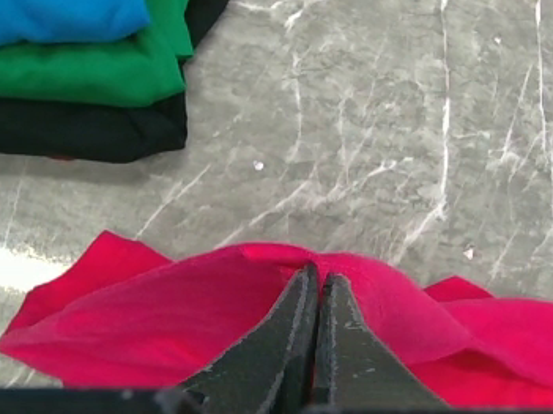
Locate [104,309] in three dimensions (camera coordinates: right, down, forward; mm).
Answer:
(-77, 46, 288)

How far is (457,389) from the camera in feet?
1.35

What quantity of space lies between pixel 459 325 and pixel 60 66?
0.889 feet

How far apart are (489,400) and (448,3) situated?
32.4 cm

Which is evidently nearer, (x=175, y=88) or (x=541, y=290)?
(x=175, y=88)

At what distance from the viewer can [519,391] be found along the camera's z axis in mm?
424

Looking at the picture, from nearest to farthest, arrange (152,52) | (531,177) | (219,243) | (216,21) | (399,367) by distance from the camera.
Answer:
(399,367)
(152,52)
(219,243)
(216,21)
(531,177)

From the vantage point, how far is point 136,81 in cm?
34.5

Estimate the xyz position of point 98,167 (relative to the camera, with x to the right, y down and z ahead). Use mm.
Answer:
(-111, -25, 403)

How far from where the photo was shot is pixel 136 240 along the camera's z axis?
40.0 centimetres

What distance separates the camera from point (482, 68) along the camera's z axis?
1.670 feet

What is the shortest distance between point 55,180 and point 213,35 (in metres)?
0.15

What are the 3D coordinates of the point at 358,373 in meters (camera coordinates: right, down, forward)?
(0.012, 0.023, 0.085)

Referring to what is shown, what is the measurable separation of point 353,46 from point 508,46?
0.495ft

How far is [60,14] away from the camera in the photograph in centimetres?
30.7

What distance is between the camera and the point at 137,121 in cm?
36.0

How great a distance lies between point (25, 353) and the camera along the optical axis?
13.51 inches

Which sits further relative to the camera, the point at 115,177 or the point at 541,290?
the point at 541,290

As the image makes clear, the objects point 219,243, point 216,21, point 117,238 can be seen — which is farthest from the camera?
point 216,21

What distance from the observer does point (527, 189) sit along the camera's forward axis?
1.627 ft

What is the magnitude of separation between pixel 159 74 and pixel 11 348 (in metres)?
0.17

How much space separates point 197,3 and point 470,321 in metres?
0.28

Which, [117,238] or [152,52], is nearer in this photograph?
[152,52]
